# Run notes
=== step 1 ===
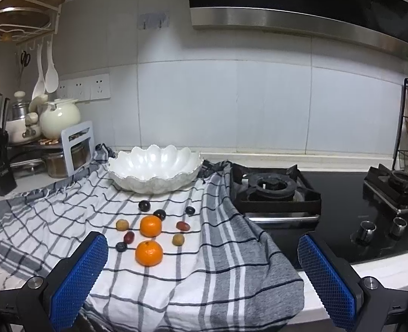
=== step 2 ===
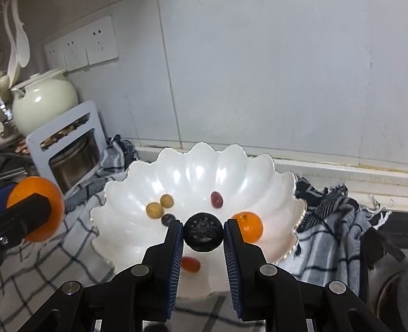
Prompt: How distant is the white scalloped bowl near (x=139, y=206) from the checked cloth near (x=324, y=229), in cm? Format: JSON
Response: {"estimate_cm": 27.9}

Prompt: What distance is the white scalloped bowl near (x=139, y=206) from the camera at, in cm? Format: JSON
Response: {"estimate_cm": 35.7}

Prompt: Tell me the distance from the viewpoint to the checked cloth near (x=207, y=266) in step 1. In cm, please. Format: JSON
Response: {"estimate_cm": 34.3}

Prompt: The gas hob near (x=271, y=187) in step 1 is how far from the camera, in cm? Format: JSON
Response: {"estimate_cm": 53.6}

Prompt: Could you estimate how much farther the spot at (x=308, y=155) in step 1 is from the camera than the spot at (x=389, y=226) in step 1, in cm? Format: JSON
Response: {"estimate_cm": 36.4}

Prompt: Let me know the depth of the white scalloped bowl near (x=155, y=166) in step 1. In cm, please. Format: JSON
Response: {"estimate_cm": 74.6}

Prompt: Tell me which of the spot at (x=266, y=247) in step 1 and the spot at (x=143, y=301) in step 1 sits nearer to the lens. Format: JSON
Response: {"estimate": "spot at (x=143, y=301) in step 1"}

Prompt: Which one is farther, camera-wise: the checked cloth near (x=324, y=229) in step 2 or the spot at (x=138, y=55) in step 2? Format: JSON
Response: {"estimate": "spot at (x=138, y=55) in step 2"}

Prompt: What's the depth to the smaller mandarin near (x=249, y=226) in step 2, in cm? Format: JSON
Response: {"estimate_cm": 27.8}

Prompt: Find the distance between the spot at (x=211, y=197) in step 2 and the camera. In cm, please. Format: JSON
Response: {"estimate_cm": 36.6}

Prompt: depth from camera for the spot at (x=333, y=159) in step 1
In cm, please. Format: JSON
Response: {"estimate_cm": 75.2}

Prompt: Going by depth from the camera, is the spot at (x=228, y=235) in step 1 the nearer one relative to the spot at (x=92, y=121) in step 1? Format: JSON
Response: {"estimate": true}

